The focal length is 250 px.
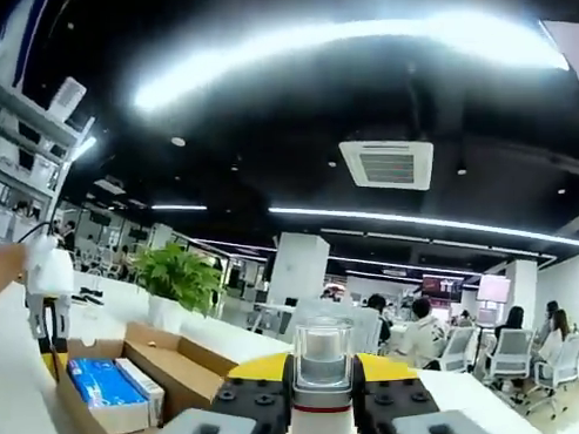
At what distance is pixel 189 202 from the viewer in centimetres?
513.5

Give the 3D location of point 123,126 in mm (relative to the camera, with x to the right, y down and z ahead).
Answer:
(-2523, -1439, 2954)

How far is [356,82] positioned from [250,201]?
317.3 centimetres

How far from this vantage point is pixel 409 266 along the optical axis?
4354mm

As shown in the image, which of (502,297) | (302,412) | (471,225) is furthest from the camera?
(471,225)

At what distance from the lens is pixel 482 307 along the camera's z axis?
96.02 inches

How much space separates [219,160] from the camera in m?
3.55

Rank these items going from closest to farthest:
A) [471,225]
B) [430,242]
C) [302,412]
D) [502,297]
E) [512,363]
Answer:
[302,412]
[512,363]
[502,297]
[471,225]
[430,242]

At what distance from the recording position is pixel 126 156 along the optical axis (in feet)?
12.45

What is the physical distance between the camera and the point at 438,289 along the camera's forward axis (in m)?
2.82

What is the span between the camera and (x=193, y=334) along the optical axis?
0.84 metres

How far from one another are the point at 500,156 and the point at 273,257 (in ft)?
14.63

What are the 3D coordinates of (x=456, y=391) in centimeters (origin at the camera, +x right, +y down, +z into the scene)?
(52.2, 54.5, 50.3)

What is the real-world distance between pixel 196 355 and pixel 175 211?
5490 mm

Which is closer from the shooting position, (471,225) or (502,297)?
(502,297)

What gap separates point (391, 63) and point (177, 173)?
12.426 ft

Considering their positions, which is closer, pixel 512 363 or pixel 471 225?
pixel 512 363

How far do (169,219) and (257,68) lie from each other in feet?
14.05

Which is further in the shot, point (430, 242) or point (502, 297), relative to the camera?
point (430, 242)

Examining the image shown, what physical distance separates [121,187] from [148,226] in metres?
1.16

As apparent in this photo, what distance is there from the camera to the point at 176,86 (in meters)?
2.25

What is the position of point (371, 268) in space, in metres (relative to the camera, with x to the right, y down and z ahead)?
(1.606, 0.988, 4.587)

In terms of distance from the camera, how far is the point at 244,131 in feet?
9.36
